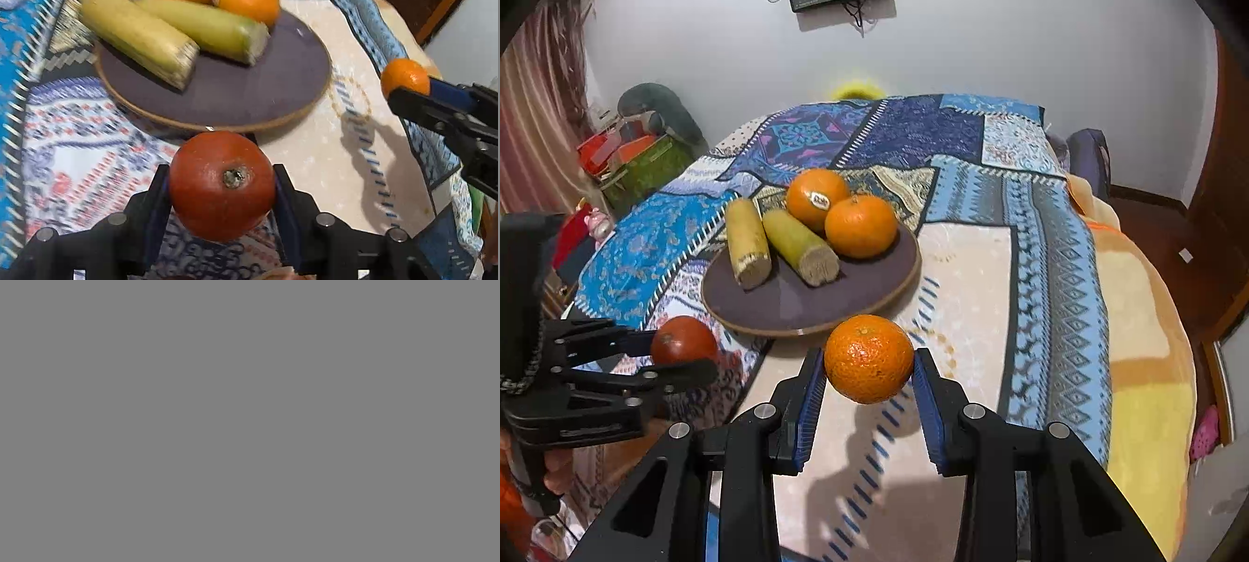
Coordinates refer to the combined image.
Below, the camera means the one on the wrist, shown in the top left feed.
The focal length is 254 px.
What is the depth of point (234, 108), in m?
0.174
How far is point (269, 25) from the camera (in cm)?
22.5
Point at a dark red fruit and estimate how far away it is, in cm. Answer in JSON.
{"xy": [220, 184], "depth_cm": 9.1}
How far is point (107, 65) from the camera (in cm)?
16.8
